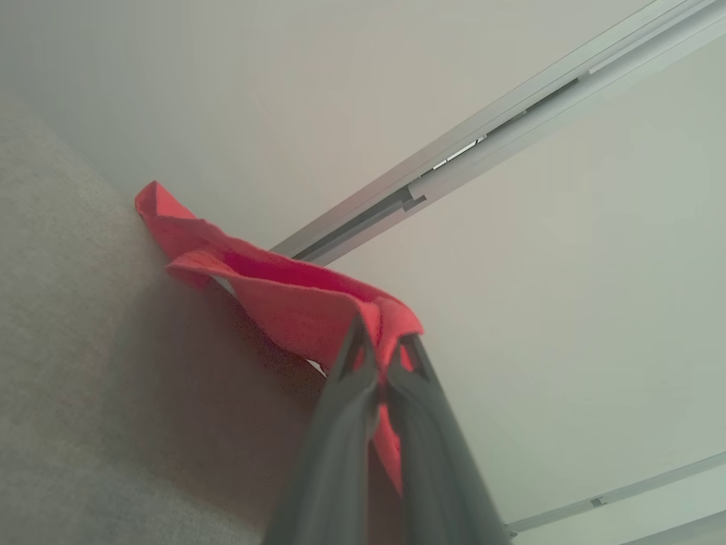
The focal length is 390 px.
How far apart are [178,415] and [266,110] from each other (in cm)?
39.0

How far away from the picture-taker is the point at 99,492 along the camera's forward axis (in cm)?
14.9

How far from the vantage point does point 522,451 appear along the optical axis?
877 mm

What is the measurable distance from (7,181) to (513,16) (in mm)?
454

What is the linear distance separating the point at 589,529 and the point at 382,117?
116.2 cm

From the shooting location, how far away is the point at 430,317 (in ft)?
2.209

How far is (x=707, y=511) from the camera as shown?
921 mm

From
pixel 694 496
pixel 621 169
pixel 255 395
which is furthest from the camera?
pixel 694 496

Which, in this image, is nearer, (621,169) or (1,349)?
(1,349)

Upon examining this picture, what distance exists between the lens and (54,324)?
16.5cm

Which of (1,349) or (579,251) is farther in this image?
(579,251)

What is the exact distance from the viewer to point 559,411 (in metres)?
0.795

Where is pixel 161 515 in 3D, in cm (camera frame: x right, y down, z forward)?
(-8.1, 9.8, 16.4)

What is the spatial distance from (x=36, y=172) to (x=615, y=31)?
0.526 meters

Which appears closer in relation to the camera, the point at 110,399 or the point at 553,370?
the point at 110,399

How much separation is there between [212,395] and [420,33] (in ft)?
1.342

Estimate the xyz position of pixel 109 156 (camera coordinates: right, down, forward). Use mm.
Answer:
(-328, -151, 525)

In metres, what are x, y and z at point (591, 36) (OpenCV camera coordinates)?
(0.250, -0.259, 0.410)

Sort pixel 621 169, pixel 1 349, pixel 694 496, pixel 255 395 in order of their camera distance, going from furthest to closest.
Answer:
pixel 694 496 → pixel 621 169 → pixel 255 395 → pixel 1 349

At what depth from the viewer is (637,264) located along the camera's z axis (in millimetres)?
590

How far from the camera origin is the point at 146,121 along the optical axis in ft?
1.628

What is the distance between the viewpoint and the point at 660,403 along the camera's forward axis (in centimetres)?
76.7

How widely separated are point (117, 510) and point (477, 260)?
536 mm
